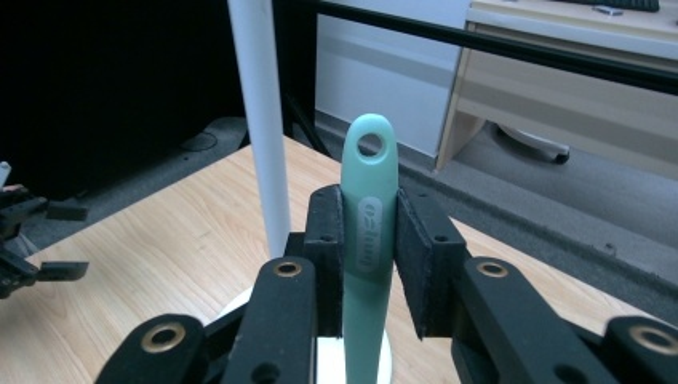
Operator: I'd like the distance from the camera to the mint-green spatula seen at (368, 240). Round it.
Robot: About 0.11 m from the camera.
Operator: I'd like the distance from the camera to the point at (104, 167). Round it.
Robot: About 1.43 m from the camera.
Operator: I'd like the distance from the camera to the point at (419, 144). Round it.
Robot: About 1.65 m from the camera.
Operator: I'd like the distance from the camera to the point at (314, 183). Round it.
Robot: About 0.62 m from the camera.
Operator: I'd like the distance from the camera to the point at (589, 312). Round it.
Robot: About 0.43 m from the camera.
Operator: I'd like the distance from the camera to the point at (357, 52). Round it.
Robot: About 1.60 m from the camera.
